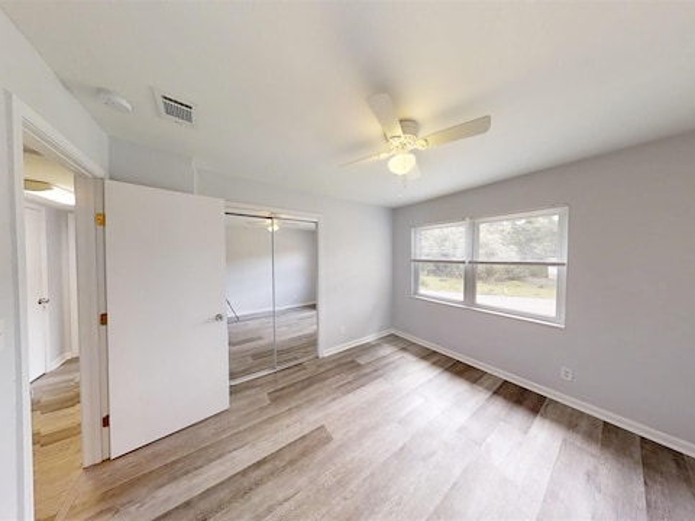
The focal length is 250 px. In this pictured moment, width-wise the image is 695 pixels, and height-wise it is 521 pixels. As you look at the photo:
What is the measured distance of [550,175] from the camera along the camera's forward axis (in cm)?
239

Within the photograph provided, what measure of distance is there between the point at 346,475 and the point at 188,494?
0.94 metres

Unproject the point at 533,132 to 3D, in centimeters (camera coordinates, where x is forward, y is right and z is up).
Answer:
(176, 129, 89)

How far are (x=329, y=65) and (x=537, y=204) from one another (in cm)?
237

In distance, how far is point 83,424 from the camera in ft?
5.44

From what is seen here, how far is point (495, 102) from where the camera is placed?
1.42 metres

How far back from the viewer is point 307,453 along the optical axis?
5.86 feet

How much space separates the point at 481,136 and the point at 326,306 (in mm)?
2476

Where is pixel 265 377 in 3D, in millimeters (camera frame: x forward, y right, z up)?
(2842, -916, -1303)

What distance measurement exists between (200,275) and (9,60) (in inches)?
56.3

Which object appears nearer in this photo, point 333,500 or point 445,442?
point 333,500

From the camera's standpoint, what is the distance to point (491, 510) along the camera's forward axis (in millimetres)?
1411

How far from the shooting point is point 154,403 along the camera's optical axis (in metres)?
1.87

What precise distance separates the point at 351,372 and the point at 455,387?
3.62ft

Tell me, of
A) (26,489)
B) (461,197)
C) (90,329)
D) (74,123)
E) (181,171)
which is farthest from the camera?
(461,197)

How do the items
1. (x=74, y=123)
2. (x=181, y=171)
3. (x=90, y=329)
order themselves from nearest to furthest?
(x=74, y=123)
(x=90, y=329)
(x=181, y=171)

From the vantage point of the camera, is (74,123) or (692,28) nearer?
(692,28)

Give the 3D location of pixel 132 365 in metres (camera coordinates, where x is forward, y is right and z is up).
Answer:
(1.77, -1.51, -0.73)

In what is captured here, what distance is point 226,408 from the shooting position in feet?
7.41

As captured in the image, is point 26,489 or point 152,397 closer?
point 26,489

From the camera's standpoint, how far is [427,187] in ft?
9.80

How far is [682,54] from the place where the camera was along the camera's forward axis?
3.63 ft

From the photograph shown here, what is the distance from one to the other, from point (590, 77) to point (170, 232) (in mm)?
2693
